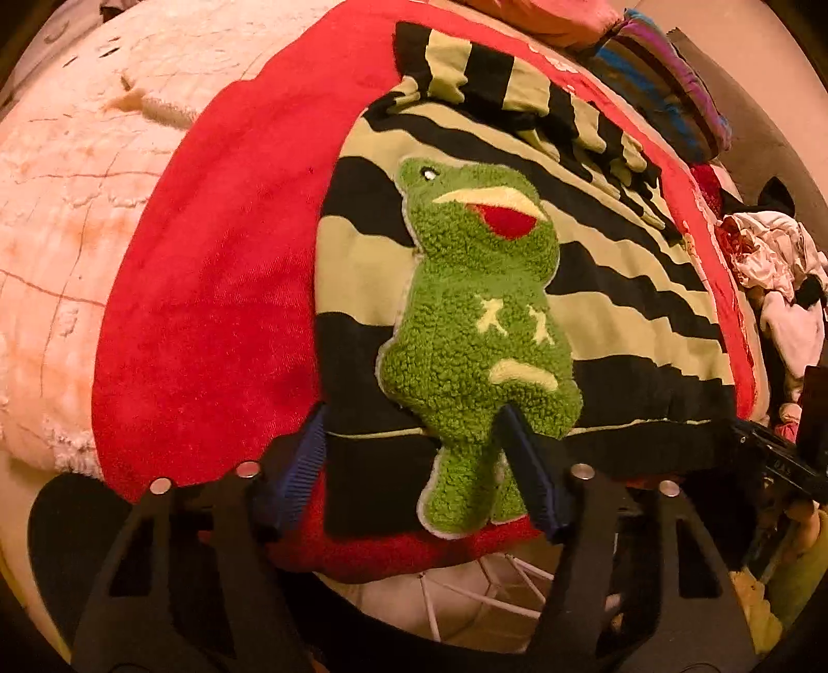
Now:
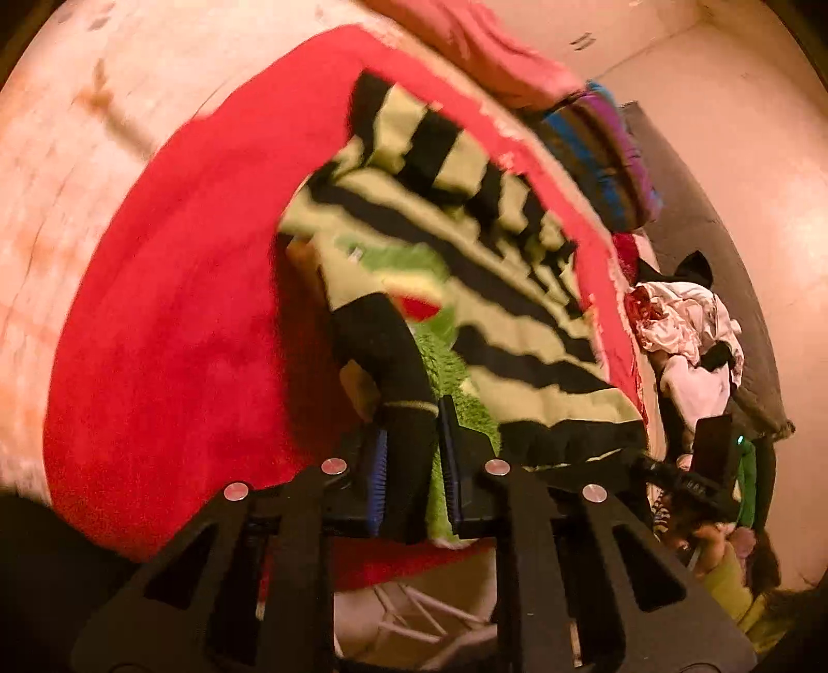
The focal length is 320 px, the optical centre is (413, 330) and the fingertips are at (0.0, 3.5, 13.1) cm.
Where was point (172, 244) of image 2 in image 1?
[221, 188]
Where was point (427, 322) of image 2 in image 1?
[520, 241]
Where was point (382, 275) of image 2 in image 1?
[466, 189]
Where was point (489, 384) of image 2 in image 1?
[605, 309]
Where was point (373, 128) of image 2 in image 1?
[425, 62]
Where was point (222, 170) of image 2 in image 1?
[269, 118]
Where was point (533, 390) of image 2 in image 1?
[646, 320]
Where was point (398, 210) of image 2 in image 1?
[469, 133]
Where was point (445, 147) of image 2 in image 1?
[504, 75]
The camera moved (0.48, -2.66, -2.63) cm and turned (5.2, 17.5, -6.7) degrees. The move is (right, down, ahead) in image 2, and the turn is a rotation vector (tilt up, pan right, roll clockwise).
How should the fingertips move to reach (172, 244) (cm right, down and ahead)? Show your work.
In image 1: (221, 188)
Lens distortion: too large to triangulate
Depth by eye ≈ 12.1 cm
Right of the camera ≈ -12.0 cm
Down from the camera ≈ -4.3 cm
Offset = (right, down, depth) - fingertips = (-12.0, -4.3, 12.1) - (0.0, 3.5, 13.1) = (-12.0, -7.8, -1.0) cm
Is that point where the fingertips would close? no
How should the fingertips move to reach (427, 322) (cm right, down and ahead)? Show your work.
In image 1: (520, 241)
Lens distortion: too large to triangulate
Depth by eye ≈ 20.7 cm
Right of the camera = (x - centre x) * depth / focal length = (427 - 413) * 20.7 / 320 = 0.9 cm
Down from the camera = (y - centre y) * depth / focal length = (322 - 330) * 20.7 / 320 = -0.5 cm
Offset = (right, down, depth) - fingertips = (0.9, -0.5, 20.7) - (0.0, 3.5, 13.1) = (0.9, -4.0, 7.6) cm
Is that point where the fingertips would close? no
